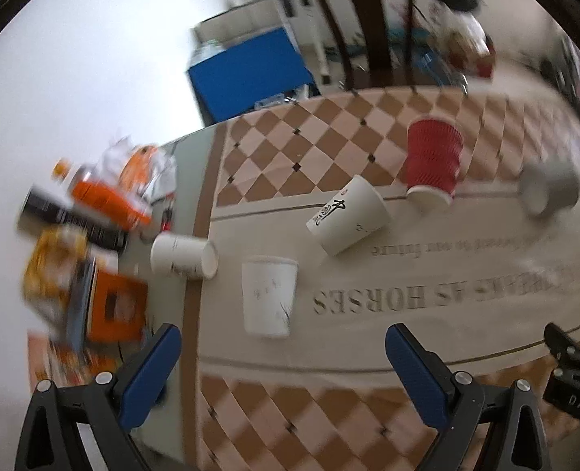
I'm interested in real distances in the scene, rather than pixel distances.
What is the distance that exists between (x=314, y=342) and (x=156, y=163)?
50.2 cm

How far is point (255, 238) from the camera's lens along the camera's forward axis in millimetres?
377

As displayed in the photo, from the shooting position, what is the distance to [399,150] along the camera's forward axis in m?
0.36

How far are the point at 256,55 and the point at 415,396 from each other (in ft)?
3.62

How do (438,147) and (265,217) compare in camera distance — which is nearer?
(438,147)

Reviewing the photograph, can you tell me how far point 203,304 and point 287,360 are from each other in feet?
0.52

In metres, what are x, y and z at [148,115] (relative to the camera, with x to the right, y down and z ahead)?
(-0.432, -0.382, 0.620)

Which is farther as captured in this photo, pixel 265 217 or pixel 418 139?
pixel 265 217

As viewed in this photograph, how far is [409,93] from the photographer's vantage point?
1.311ft

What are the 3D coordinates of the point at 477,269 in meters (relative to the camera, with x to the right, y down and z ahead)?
(0.252, 0.041, 0.264)

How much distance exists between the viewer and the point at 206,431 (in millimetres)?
281

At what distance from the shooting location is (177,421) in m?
0.30

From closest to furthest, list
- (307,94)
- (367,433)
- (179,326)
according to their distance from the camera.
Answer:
(367,433)
(179,326)
(307,94)

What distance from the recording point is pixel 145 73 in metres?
0.58

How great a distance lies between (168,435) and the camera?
0.29 metres

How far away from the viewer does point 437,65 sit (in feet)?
3.78

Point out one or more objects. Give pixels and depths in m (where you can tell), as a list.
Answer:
- red ribbed cup (434, 160): 0.266 m
- grey cup (550, 186)
- blue box (248, 75): 0.857 m
- white paper cup (268, 298): 0.275 m
- dark chair (365, 30)
- checkered tablecloth (321, 416): 0.256 m

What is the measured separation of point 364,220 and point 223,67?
930 mm
